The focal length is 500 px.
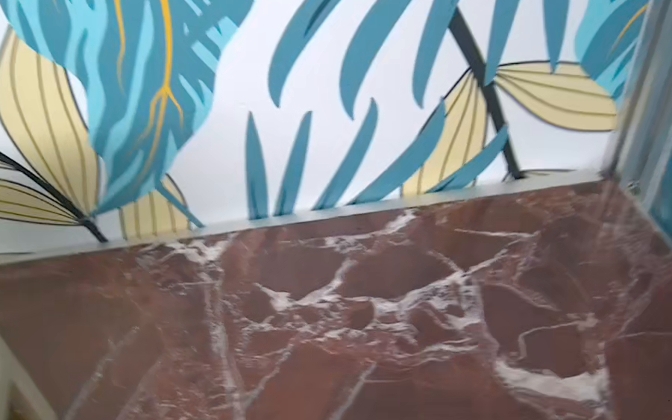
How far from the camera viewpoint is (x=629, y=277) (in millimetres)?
421

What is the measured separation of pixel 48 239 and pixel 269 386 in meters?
0.324

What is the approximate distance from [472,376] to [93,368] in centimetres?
28.7

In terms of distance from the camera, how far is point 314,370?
1.197ft

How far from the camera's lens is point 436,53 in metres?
0.473

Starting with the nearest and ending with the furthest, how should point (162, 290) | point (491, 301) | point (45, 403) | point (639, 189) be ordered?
1. point (45, 403)
2. point (491, 301)
3. point (162, 290)
4. point (639, 189)

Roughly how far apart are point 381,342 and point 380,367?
0.021 meters

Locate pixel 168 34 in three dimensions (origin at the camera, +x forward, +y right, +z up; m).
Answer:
(0.427, -0.146, 0.139)

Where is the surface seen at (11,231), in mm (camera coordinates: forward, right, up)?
(499, -356, -20)

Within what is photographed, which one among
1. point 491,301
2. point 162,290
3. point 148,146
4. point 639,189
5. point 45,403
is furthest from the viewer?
point 639,189

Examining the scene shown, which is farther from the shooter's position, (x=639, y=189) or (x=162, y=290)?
(x=639, y=189)

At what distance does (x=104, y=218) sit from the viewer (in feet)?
1.666

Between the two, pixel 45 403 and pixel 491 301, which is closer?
pixel 45 403

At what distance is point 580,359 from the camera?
1.200 ft

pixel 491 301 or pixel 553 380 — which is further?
pixel 491 301

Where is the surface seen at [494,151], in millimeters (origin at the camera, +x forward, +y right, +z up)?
(533, 147, 50)

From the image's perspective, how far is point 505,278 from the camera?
1.395 feet

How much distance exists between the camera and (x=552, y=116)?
0.522 metres

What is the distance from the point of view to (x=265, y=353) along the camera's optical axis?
1.237 ft

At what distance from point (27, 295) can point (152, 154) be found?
0.178m

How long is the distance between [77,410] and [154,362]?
0.066 m

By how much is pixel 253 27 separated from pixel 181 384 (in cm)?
28.1

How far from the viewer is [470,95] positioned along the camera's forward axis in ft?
1.638
